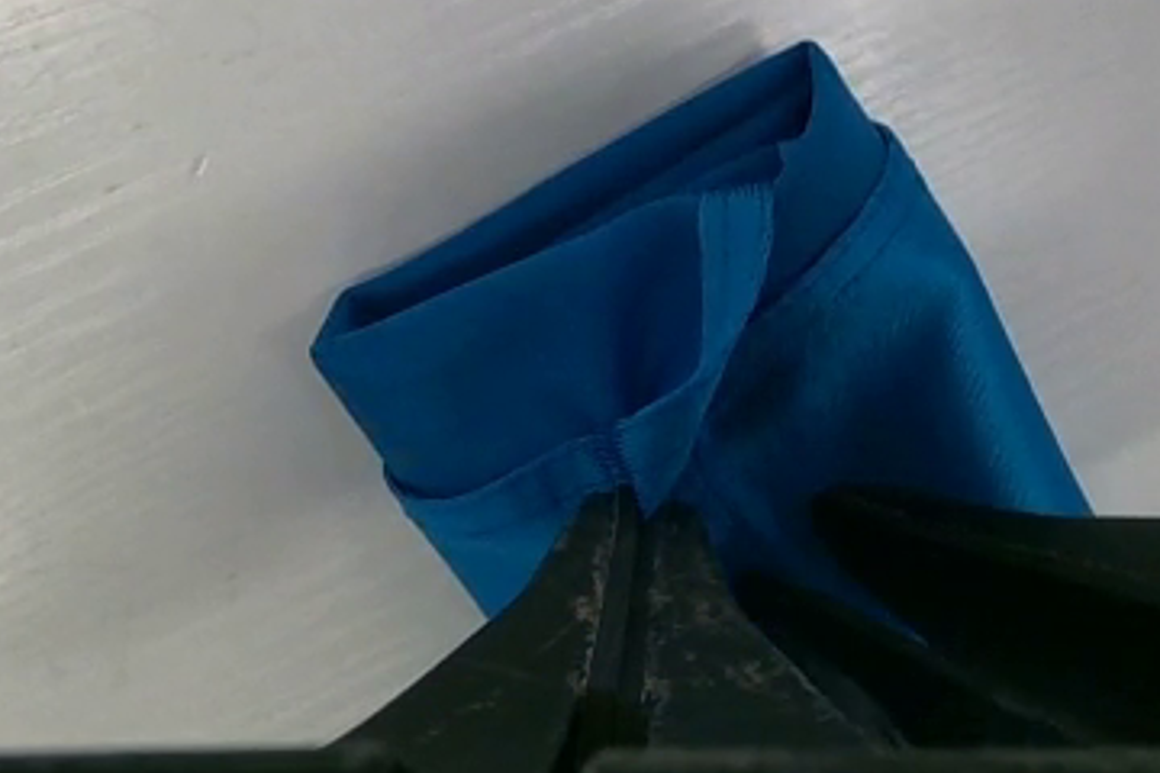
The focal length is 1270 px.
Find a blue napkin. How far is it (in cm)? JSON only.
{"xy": [729, 317], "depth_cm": 15.1}
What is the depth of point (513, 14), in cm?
16.2
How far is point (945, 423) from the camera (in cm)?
17.8
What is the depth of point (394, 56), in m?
0.16
